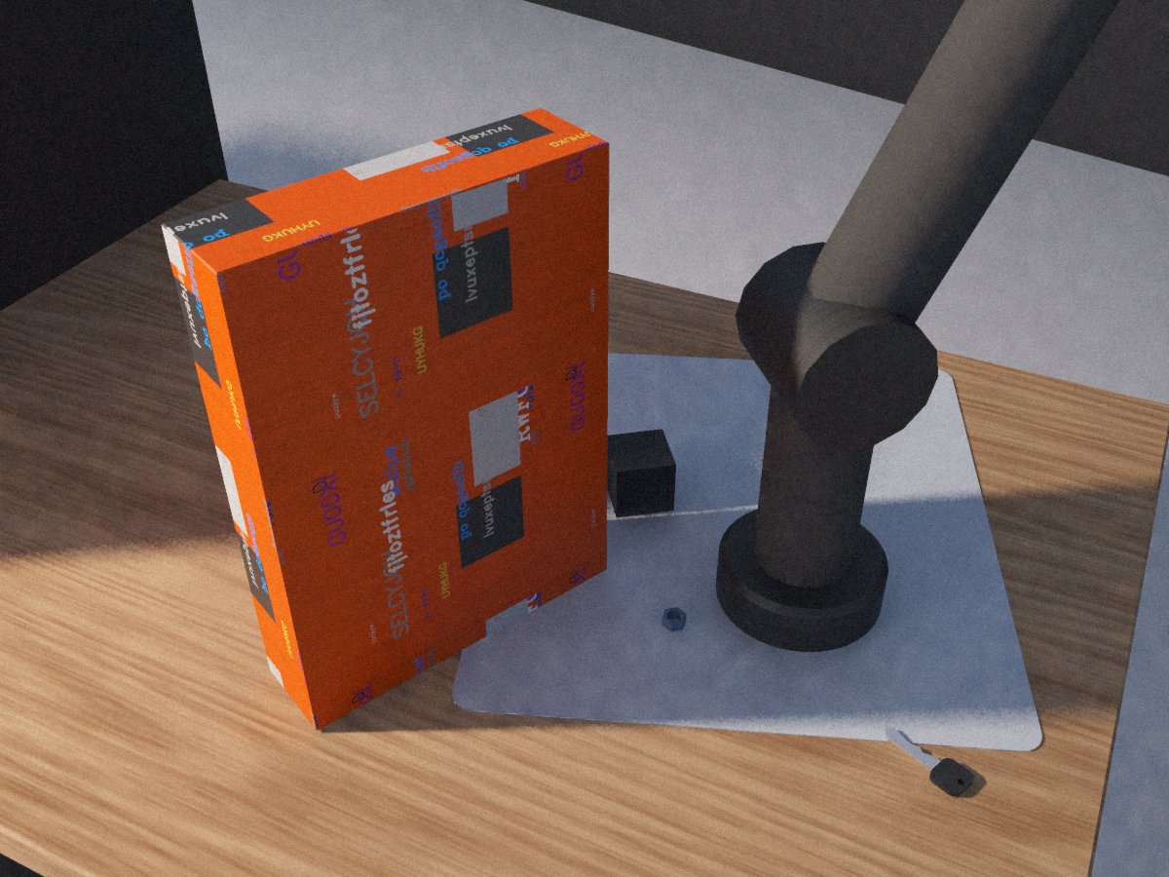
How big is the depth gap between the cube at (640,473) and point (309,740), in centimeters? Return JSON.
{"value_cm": 12.1}
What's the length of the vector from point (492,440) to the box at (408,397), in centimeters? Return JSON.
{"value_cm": 6.7}
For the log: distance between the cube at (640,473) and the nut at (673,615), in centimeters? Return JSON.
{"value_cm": 10.1}
